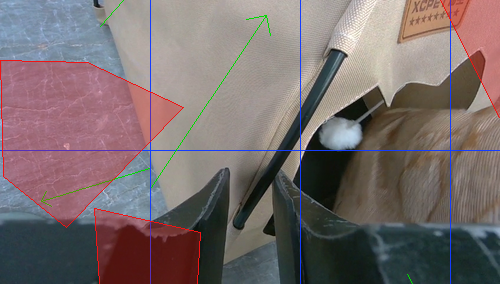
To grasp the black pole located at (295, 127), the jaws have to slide right.
